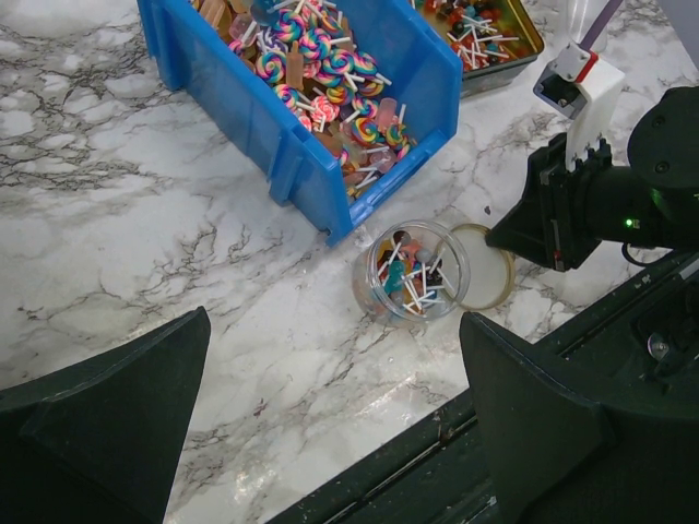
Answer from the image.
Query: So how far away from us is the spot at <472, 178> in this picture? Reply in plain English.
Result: Somewhere near 44.4 centimetres.
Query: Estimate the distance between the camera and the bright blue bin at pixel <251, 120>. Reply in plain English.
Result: It's roughly 30.8 centimetres from the lens.
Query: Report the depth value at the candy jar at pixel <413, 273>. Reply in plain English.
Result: Roughly 36.3 centimetres.
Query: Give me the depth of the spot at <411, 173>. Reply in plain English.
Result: The spot at <411, 173> sits about 37.1 centimetres away.
